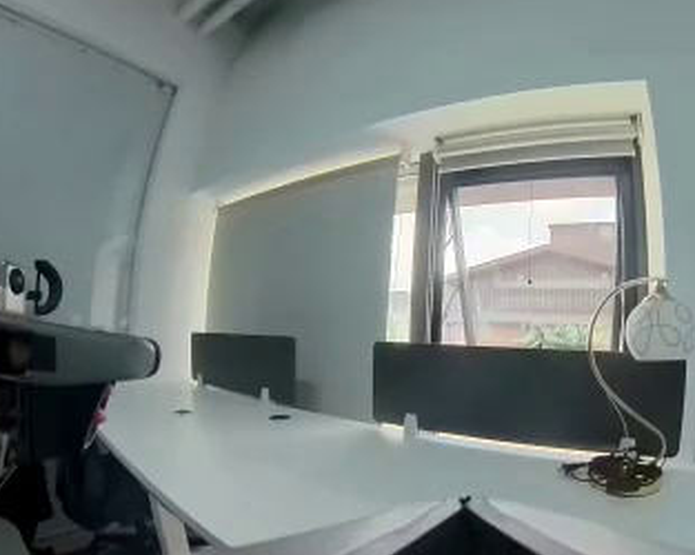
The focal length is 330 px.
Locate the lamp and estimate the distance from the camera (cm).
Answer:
[660,323], 37.5 cm

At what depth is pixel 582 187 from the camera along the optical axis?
3.115 ft

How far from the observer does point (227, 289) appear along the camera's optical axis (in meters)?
1.849

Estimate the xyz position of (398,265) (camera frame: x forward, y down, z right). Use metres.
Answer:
(1.231, -0.046, 0.180)

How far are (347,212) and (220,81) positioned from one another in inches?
57.46

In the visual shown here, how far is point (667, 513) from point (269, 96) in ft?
6.794

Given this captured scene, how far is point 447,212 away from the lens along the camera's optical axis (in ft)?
4.047

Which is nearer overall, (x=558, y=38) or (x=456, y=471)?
(x=456, y=471)

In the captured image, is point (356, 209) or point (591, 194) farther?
point (356, 209)

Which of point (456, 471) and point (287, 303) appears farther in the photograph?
point (287, 303)

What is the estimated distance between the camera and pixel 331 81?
1.396m

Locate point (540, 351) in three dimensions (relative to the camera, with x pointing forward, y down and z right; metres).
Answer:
(0.638, 0.158, 0.415)

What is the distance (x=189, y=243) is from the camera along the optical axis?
6.520ft

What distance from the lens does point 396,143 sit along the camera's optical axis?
1274 millimetres

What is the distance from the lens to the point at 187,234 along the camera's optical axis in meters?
1.986

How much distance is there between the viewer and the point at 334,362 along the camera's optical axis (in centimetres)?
127.8

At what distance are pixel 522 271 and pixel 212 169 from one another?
1.653 metres

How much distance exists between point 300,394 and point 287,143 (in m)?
1.028
